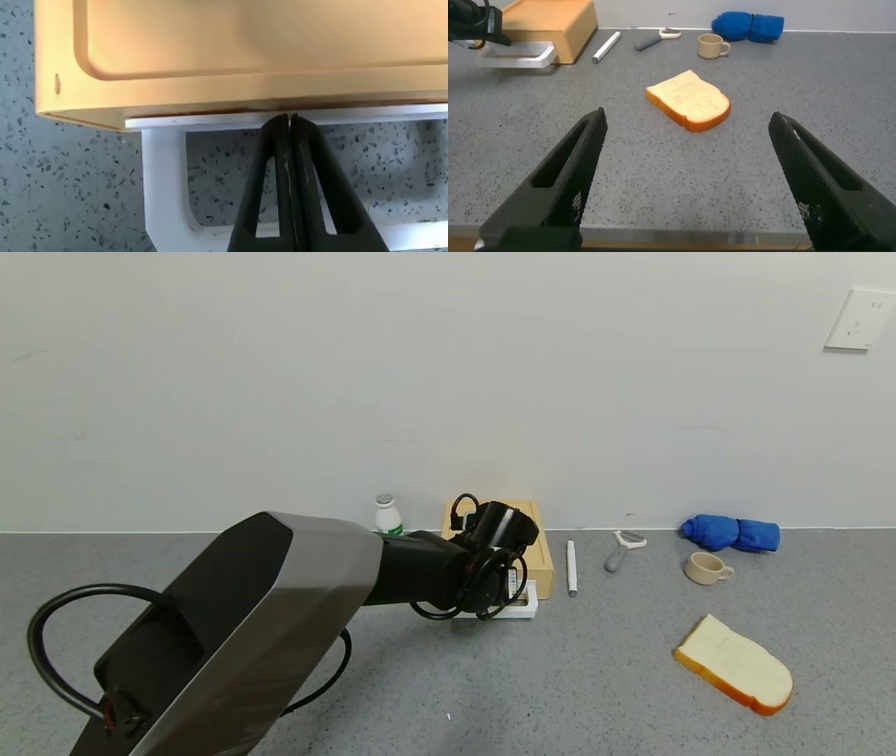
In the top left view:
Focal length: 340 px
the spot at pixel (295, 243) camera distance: 7.2 cm.
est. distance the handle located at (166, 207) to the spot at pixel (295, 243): 7.1 cm.
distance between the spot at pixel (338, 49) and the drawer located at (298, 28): 1.4 cm.
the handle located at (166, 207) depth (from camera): 13.2 cm.
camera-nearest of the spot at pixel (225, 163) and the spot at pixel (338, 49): The spot at pixel (338, 49).
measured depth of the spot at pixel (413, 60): 10.0 cm.
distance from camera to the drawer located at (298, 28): 10.4 cm.
